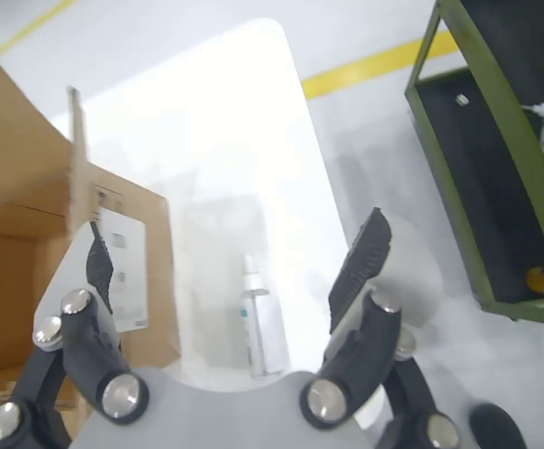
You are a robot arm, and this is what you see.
(1) Range to the green cart at 499,152? Report lengths in centimetres.
Solution: 76.2
(2) Range to the spot at 250,151? Report lengths in centimetres.
Solution: 38.9
(3) Range to the spot at 28,71? Report lengths in centimetres.
Solution: 149.8
(4) Range to the spot at 21,45? Report lengths in centimetres.
Solution: 157.3
(5) Range to the spot at 173,263? Report lengths in centimetres.
Solution: 38.6
(6) Range to the spot at 178,152? Report lengths in centimetres.
Solution: 41.6
(7) What depth does the camera see the spot at 382,16 at? Report lengths in centimetres.
Solution: 106.5
(8) How far off is the spot at 497,238 from whoever took this picture? Report lengths in centimetres.
Solution: 74.9
